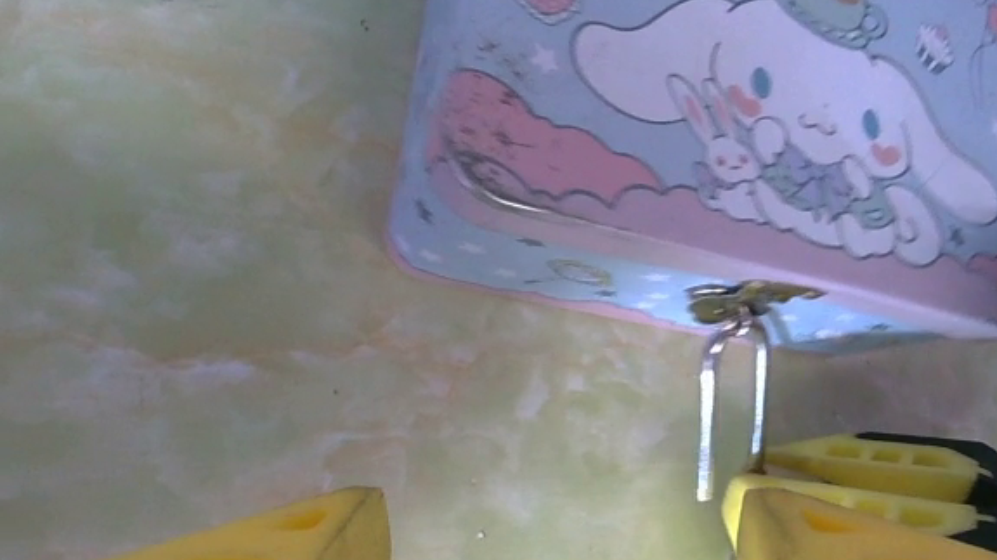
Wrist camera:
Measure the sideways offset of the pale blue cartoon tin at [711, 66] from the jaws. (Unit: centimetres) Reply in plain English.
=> The sideways correction needed to align the end effector with the pale blue cartoon tin is 3.3 centimeters to the right.
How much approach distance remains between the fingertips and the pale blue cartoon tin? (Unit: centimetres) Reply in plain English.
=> Ignoring sideways offset, the pale blue cartoon tin is ahead of the fingertips along the approach axis by 8.8 centimeters.
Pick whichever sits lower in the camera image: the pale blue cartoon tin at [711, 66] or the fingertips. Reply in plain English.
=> The fingertips are lower in the camera image.
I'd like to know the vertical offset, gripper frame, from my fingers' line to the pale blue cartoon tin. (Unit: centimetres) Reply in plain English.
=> Relative to where the jaws point in the wrist view, the pale blue cartoon tin is 3.7 centimeters up.
